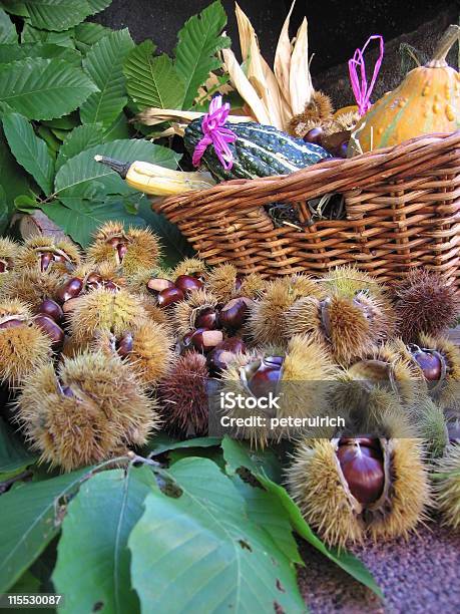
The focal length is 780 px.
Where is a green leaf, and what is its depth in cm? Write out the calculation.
Pixel: (297, 517)
Opposite edges: (222, 442), (381, 597)
Apparent size = √((381 − 222)² + (597 − 442)²) = 222 px
Real size ≈ 10.5 cm
Distance from the camera = focal length × real size ÷ apparent size = 780 × 10.5 ÷ 222 = 36.9 cm
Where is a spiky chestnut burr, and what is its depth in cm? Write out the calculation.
Pixel: (84, 410)
Opposite edges: (18, 417), (155, 403)
Apparent size = √((155 − 18)² + (417 − 403)²) = 138 px
Real size ≈ 6.9 cm
Distance from the camera = focal length × real size ÷ apparent size = 780 × 6.9 ÷ 138 = 39.0 cm
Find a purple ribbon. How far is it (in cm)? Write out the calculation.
Pixel: (363, 84)
Opposite edges: (359, 113), (370, 36)
Apparent size = √((370 − 359)² + (113 − 36)²) = 78 px
Real size ≈ 7.6 cm
Distance from the camera = focal length × real size ÷ apparent size = 780 × 7.6 ÷ 78 = 76.0 cm
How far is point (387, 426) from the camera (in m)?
0.389
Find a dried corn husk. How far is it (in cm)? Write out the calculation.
Pixel: (300, 72)
Opposite edges: (298, 113), (304, 18)
Apparent size = √((304 − 298)² + (113 − 18)²) = 95 px
Real size ≈ 11.3 cm
Distance from the camera = focal length × real size ÷ apparent size = 780 × 11.3 ÷ 95 = 92.8 cm
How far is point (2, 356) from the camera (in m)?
0.441
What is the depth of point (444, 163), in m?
0.521
